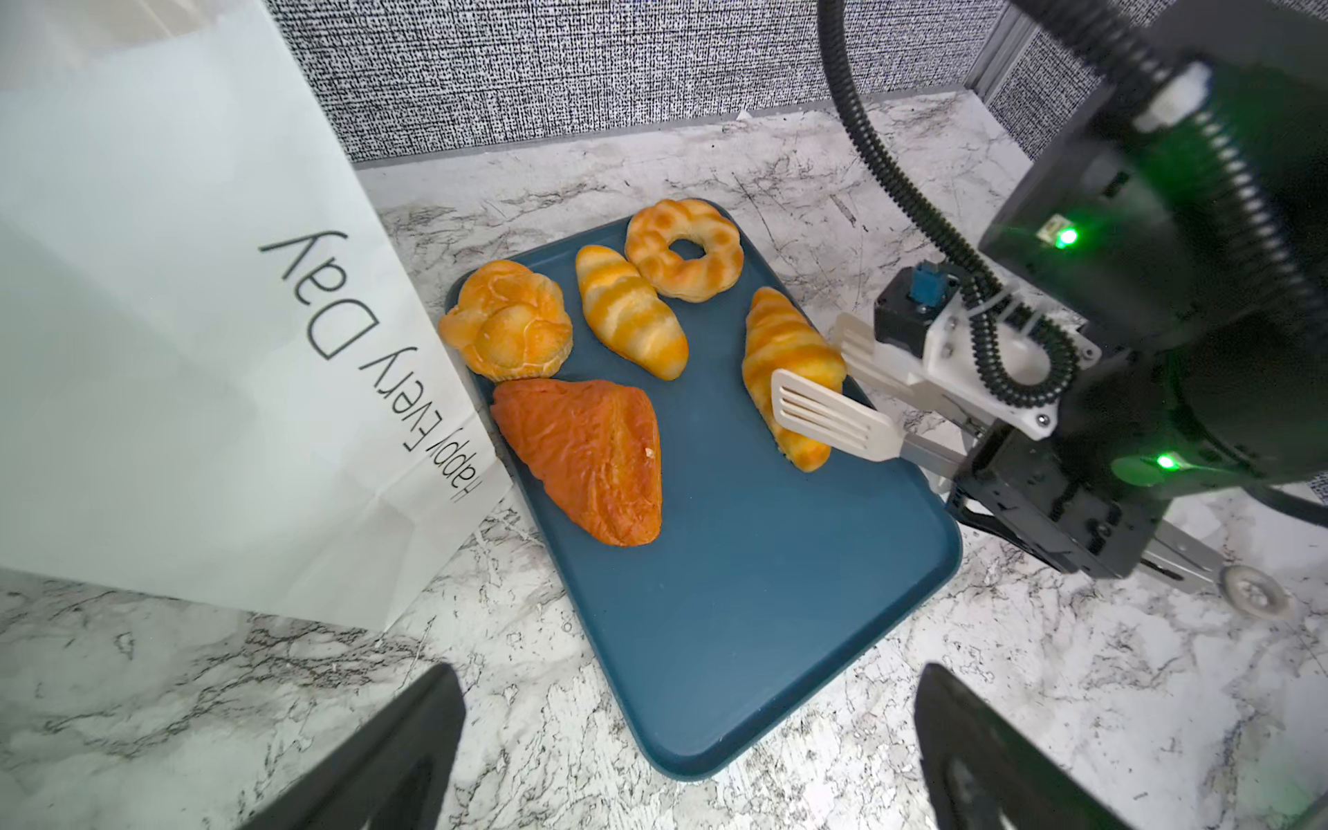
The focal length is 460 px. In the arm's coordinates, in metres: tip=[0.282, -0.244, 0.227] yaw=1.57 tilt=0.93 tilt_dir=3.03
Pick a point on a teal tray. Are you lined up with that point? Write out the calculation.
Teal tray: pixel (754, 575)
Spot straight below the gripper: (628, 678)
Gap right in the image ~ 0.085 m
Gap up in the image ~ 0.059 m
Image right, in the arm's axes = (cos(yaw), sin(yaw)) = (cos(1.57), sin(1.57)) = (0.001, 1.000)
Image up, in the arm's axes = (-sin(yaw), cos(yaw)) = (-1.000, 0.001)
Move = gap right * image right + gap up * image up = 0.085 * (0.001, 1.000) + 0.059 * (-1.000, 0.001) = (-0.059, 0.085) m
New position = tip + move = (0.282, -0.244) + (-0.059, 0.085) = (0.223, -0.159) m
Distance to move = sqrt((-0.059)**2 + 0.085**2) = 0.103 m
Lined up (within 0.02 m)? 0.103 >= 0.02, so no
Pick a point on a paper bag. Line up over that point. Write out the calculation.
Paper bag: pixel (180, 324)
Spot straight below the gripper: (628, 678)
Gap right in the image ~ -0.119 m
Gap up in the image ~ 0.074 m
Image right, in the arm's axes = (cos(yaw), sin(yaw)) = (cos(1.57), sin(1.57)) = (0.001, 1.000)
Image up, in the arm's axes = (-sin(yaw), cos(yaw)) = (-1.000, 0.001)
Move = gap right * image right + gap up * image up = -0.119 * (0.001, 1.000) + 0.074 * (-1.000, 0.001) = (-0.074, -0.119) m
New position = tip + move = (0.282, -0.244) + (-0.074, -0.119) = (0.208, -0.363) m
Distance to move = sqrt((-0.074)**2 + (-0.119)**2) = 0.140 m
Lined up to begin with (within 0.02 m)? 0.140 >= 0.02, so no
